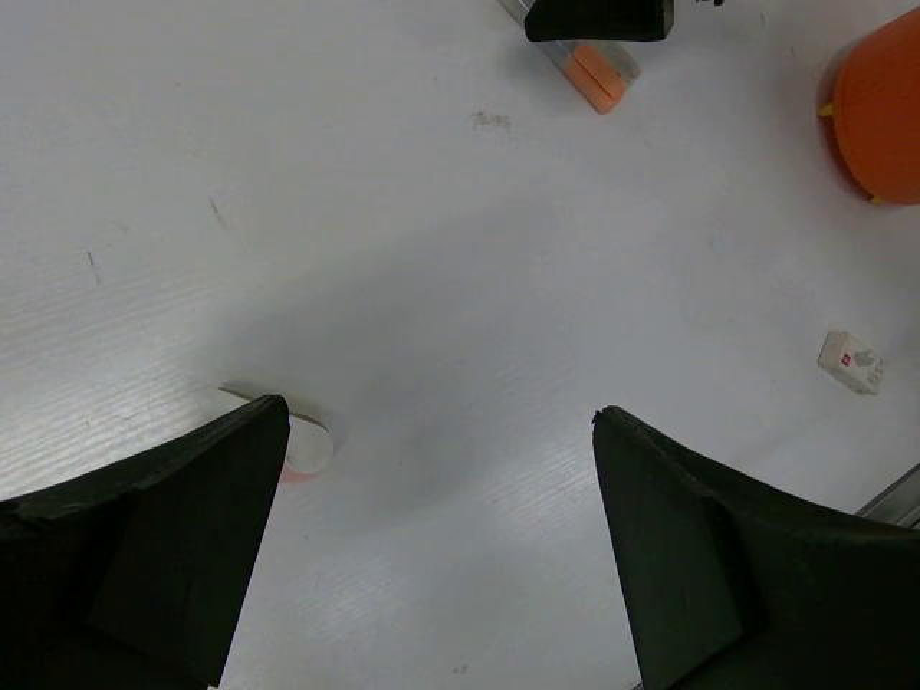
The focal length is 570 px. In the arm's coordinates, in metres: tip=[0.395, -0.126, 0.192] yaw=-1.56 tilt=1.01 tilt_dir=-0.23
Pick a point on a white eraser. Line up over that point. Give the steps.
White eraser: pixel (848, 360)
Going straight down, the gripper lands at: (336, 404)
Gap right in the image ≈ 0.395 m
Gap up in the image ≈ 0.036 m
Image right, in the arm's axes = (cos(yaw), sin(yaw)) = (cos(-1.56), sin(-1.56)) = (0.011, -1.000)
Image up, in the arm's axes = (-sin(yaw), cos(yaw)) = (1.000, 0.011)
Move = gap right × image right + gap up × image up = 0.395 × (0.011, -1.000) + 0.036 × (1.000, 0.011) = (0.040, -0.395) m
Target = tip + move = (0.395, -0.126) + (0.040, -0.395) = (0.435, -0.521) m
Distance to move = √(0.040² + (-0.395)²) = 0.397 m
Lined up before the move (within 0.02 m)? 0.397 ≥ 0.02, so no
